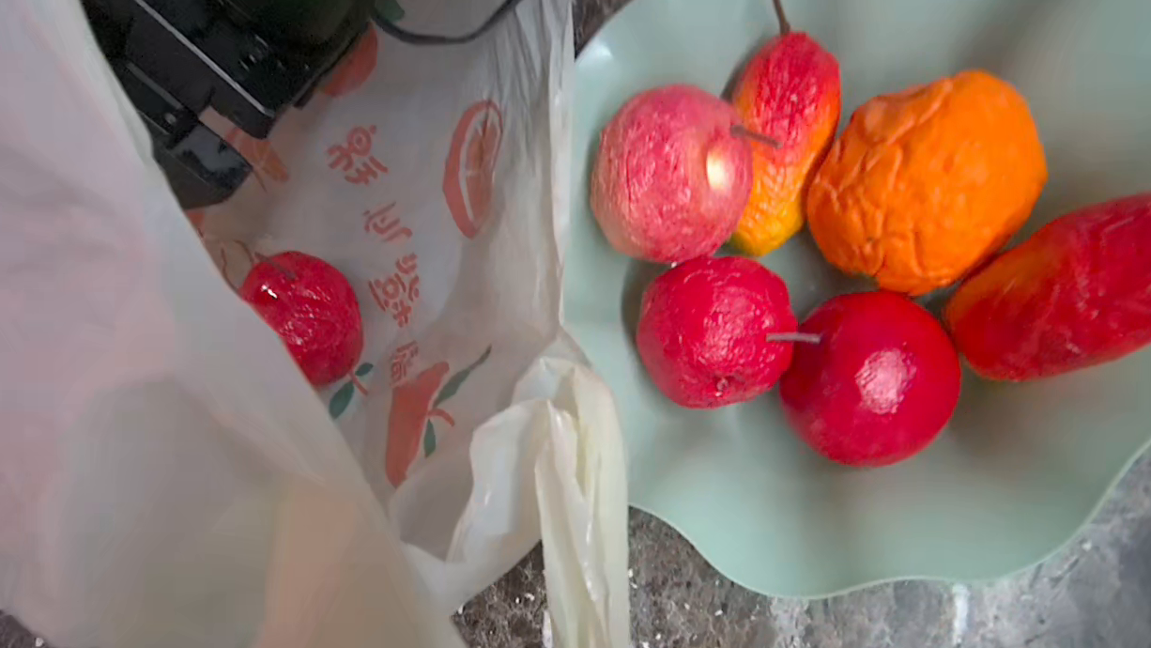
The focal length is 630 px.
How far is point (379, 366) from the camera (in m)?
0.295
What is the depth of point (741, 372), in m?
0.229
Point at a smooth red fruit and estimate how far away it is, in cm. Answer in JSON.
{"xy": [868, 390], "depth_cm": 21.2}
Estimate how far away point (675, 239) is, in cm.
22.3
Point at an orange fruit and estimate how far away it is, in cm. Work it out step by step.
Location: (931, 178)
Edge pixels: (895, 94), (957, 280)
Apparent size = sqrt((957 - 895)^2 + (280 - 94)^2) = 196 px
Real size: about 6.2 cm
Distance = focal length * real size / apparent size = 630 * 6.2 / 196 = 19.9 cm
